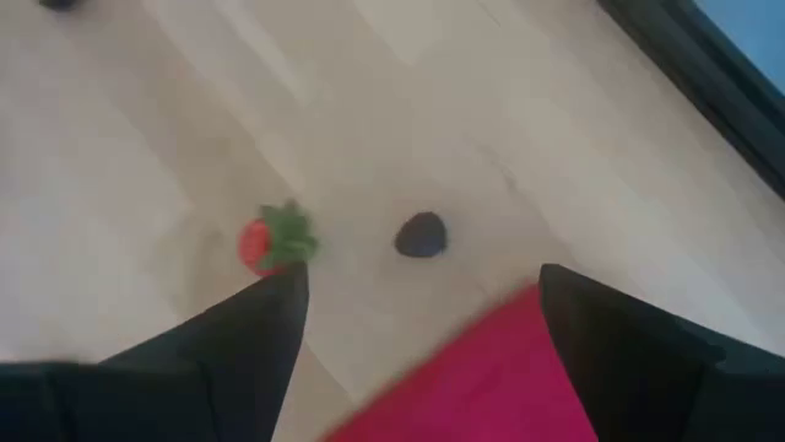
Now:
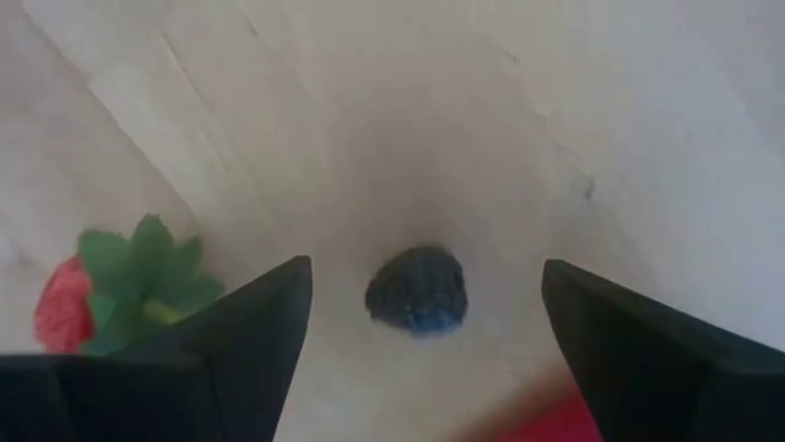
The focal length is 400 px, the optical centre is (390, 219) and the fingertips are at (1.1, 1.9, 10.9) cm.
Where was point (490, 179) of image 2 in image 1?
[457, 178]
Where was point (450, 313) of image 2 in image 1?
[438, 242]
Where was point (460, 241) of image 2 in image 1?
[442, 209]
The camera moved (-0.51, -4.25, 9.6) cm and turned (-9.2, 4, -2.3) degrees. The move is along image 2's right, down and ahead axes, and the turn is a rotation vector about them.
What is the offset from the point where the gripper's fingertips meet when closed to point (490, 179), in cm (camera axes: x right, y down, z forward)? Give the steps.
Same point in image 1: (457, 178)
Lens distortion: small
Corrected for the turn = (457, 178) rotated by (9.2, -4, 2.3) degrees = (433, 114)
Parallax in y = 114 - 179 = -65 px
Pixels from centre = 114 - 219 = -105 px
Depth = (focal length * move down - pixels from centre * move ahead) / parallax = (400 * (-4.25) - (-105) * 9.6) / (-65) = (-1700 - (-1008)) / (-65) = -692 / (-65) = 10.6 cm
Right of the camera = (x - centre x) * depth / focal length = (490 - 390) * 10.6 / 400 = 2.6 cm
Down from the camera = (y - centre y) * depth / focal length = (179 - 219) * 10.6 / 400 = -1.1 cm
From the fingertips = (right, down, depth) - fingertips = (2.6, -1.1, 10.6) - (1.1, 1.9, 10.9) = (1.5, -3.0, -0.3) cm
If I closed now, would that point be between the fingertips? no
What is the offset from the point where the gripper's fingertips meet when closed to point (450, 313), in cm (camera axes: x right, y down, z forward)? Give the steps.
Same point in image 1: (438, 242)
Lens distortion: small
Corrected for the turn = (438, 242) rotated by (9.2, -4, 2.3) degrees = (410, 179)
Parallax in y = 179 - 313 = -134 px
Pixels from centre = 179 - 219 = -40 px
Depth = (focal length * move down - pixels from centre * move ahead) / parallax = (400 * (-4.25) - (-40) * 9.6) / (-134) = (-1700 - (-384)) / (-134) = -1316 / (-134) = 9.8 cm
Right of the camera = (x - centre x) * depth / focal length = (450 - 390) * 9.8 / 400 = 1.5 cm
Down from the camera = (y - centre y) * depth / focal length = (313 - 219) * 9.8 / 400 = 2.3 cm
From the fingertips = (right, down, depth) - fingertips = (1.5, 2.3, 9.8) - (1.1, 1.9, 10.9) = (0.4, 0.4, -1.1) cm
If I closed now, would that point be between the fingertips? yes
